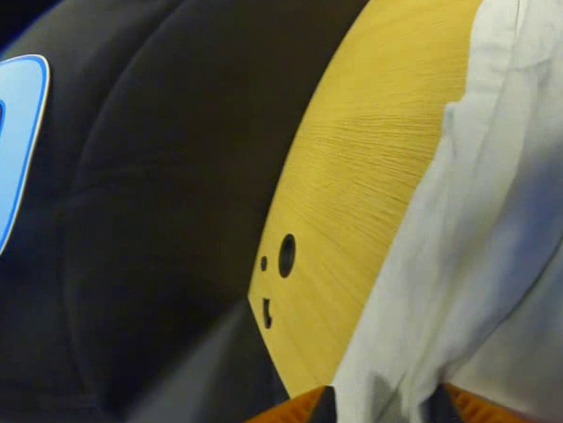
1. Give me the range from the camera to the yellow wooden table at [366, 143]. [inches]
9.6
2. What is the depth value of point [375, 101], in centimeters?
25.4
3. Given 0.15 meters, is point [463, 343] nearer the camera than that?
yes
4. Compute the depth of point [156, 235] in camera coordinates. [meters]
0.378
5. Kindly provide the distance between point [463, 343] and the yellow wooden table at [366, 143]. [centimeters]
19.6
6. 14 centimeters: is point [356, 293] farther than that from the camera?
yes
